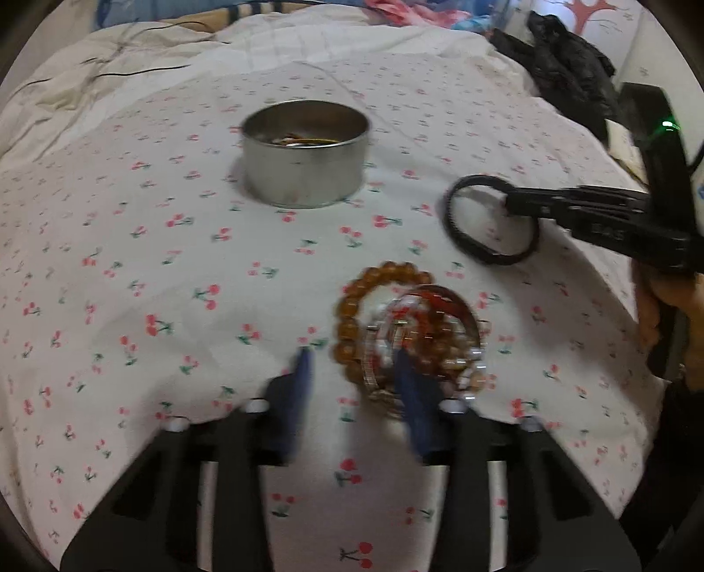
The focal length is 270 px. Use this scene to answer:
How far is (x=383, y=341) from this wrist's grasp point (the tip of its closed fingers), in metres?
0.020

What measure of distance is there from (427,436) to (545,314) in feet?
0.486

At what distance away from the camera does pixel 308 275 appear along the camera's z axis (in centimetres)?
14.9

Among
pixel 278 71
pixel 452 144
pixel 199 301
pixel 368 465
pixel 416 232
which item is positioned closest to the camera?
pixel 368 465

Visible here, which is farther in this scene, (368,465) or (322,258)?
(322,258)

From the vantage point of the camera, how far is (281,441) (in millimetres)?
70

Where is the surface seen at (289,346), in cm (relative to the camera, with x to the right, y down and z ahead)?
(-3.0, 2.9, 13.0)

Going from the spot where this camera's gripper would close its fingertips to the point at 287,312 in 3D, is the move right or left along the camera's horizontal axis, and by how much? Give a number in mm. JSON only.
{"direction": "left", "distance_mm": 32}

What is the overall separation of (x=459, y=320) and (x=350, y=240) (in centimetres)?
8.1

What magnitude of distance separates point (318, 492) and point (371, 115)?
1.075 ft

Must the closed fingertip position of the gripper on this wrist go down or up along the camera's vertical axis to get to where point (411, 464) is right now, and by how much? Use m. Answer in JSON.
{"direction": "down", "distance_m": 0.051}

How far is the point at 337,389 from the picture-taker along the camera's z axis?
0.126 m

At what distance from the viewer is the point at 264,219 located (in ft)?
0.555

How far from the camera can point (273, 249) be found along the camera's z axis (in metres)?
0.155

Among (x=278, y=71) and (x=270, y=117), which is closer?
(x=270, y=117)

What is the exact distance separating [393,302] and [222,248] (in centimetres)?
10.5

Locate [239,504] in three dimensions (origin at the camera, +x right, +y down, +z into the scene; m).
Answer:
(-0.025, 0.049, 0.043)

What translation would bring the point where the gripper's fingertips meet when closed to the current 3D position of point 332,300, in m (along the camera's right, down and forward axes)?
(-0.009, -0.028, 0.014)

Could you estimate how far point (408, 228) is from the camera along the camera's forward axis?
18.0 centimetres

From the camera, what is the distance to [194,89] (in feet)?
0.887

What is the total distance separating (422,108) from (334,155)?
0.717ft

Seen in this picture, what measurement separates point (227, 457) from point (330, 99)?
347 millimetres

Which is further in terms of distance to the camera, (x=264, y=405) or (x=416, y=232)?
(x=416, y=232)

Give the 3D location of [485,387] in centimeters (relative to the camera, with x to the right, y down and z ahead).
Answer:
(7.6, 5.7, 13.3)

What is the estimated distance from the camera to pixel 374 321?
0.142 meters

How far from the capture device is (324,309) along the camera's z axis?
141 mm

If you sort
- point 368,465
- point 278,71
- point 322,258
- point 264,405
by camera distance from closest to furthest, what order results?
point 264,405, point 368,465, point 322,258, point 278,71
